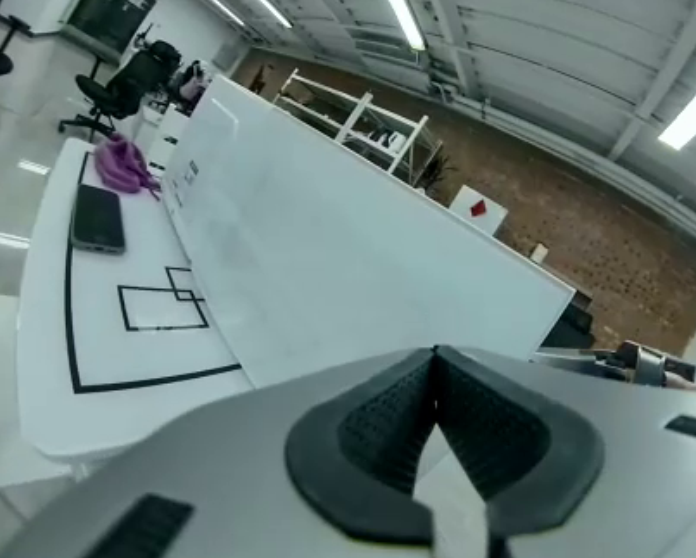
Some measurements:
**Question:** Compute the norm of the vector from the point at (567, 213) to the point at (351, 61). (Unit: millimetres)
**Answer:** about 4040 millimetres

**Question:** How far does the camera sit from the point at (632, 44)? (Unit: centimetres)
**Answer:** about 58 centimetres

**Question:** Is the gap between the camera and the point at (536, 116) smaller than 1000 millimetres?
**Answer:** no

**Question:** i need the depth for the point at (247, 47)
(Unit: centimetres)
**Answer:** about 406 centimetres

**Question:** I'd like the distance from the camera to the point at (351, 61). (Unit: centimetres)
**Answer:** about 344 centimetres

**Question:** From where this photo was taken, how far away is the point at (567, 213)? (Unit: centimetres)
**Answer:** about 212 centimetres

